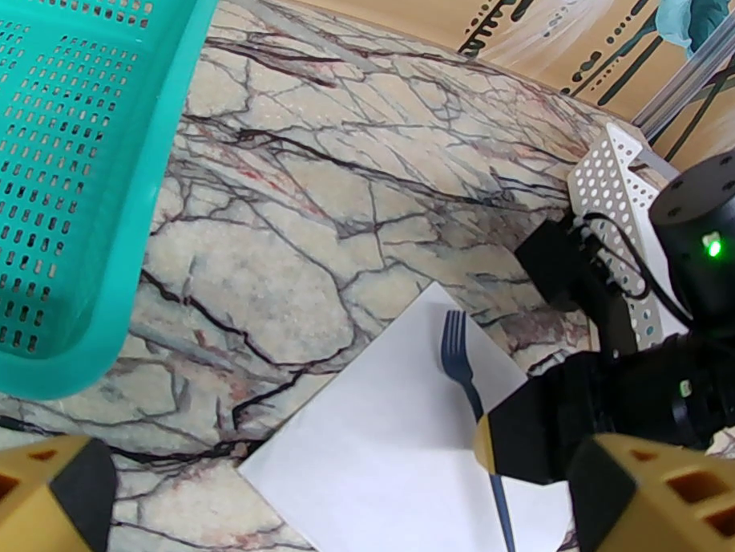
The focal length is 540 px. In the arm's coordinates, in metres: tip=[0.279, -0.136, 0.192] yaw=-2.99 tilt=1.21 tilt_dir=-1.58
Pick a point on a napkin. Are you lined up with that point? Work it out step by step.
Napkin: pixel (393, 480)
Going straight down, the gripper lands at: (176, 527)
Offset right in the picture ≈ 0.121 m
Offset up in the picture ≈ 0.037 m
Picture right, in the arm's axes = (cos(yaw), sin(yaw)) = (cos(-2.99), sin(-2.99)) = (-0.989, -0.151)
Picture up, in the arm's axes = (-sin(yaw), cos(yaw)) = (0.151, -0.989)
Move = offset right × picture right + offset up × picture up = 0.121 × (-0.989, -0.151) + 0.037 × (0.151, -0.989) = (-0.114, -0.055) m
New position = tip + move = (0.279, -0.136) + (-0.114, -0.055) = (0.165, -0.191) m
Distance to move = √((-0.114)² + (-0.055)²) = 0.127 m
Lined up (within 0.02 m)? 0.127 ≥ 0.02, so no
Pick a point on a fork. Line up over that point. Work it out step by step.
Fork: pixel (458, 361)
Going straight down, the gripper lands at: (176, 527)
Offset right in the picture ≈ 0.175 m
Offset up in the picture ≈ 0.122 m
Picture right, in the arm's axes = (cos(yaw), sin(yaw)) = (cos(-2.99), sin(-2.99)) = (-0.989, -0.151)
Picture up, in the arm's axes = (-sin(yaw), cos(yaw)) = (0.151, -0.989)
Move = offset right × picture right + offset up × picture up = 0.175 × (-0.989, -0.151) + 0.122 × (0.151, -0.989) = (-0.155, -0.147) m
New position = tip + move = (0.279, -0.136) + (-0.155, -0.147) = (0.124, -0.283) m
Distance to move = √((-0.155)² + (-0.147)²) = 0.214 m
Lined up before moving (within 0.02 m)? 0.214 ≥ 0.02, so no
